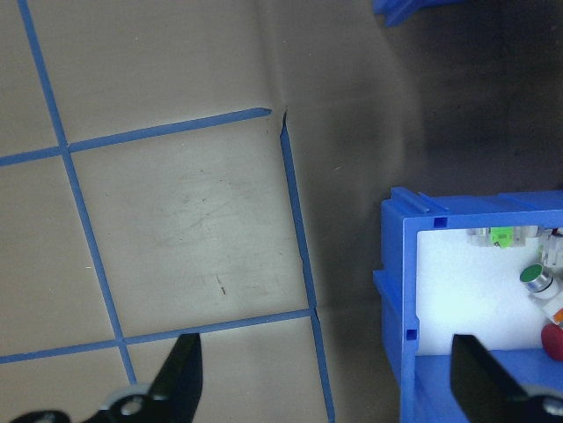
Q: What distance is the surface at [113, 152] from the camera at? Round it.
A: 45 centimeters.
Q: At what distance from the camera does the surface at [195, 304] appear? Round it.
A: 49 centimeters.
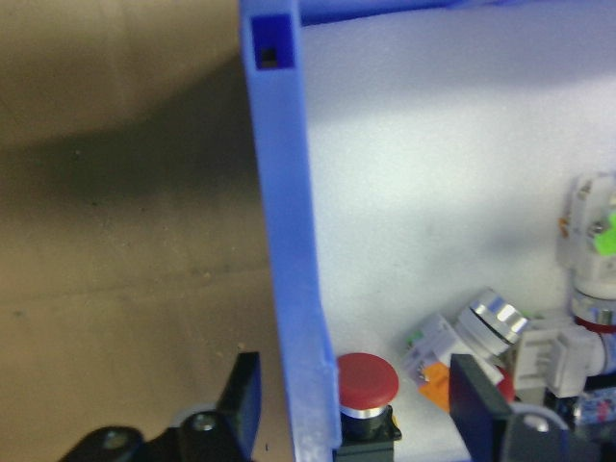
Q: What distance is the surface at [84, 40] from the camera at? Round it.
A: 24 centimeters.
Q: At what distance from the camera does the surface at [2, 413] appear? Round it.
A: 30 centimeters.
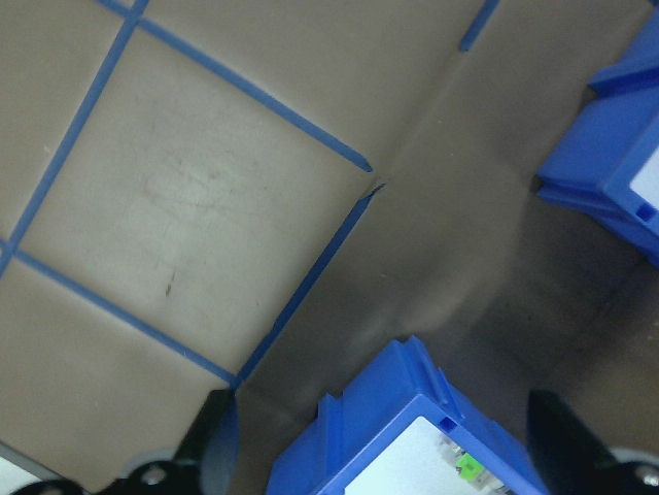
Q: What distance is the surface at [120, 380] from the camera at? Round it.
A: 45 centimeters.
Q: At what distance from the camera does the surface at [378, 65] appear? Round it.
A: 40 centimeters.
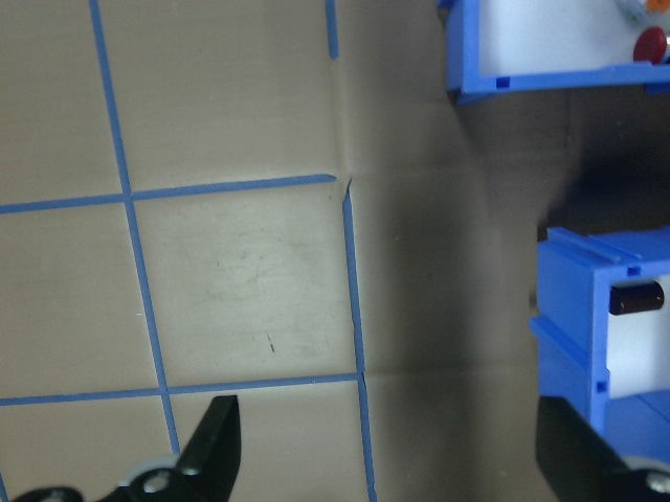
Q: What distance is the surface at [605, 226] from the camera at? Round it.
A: 52 centimeters.
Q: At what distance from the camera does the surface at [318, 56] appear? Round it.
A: 50 centimeters.
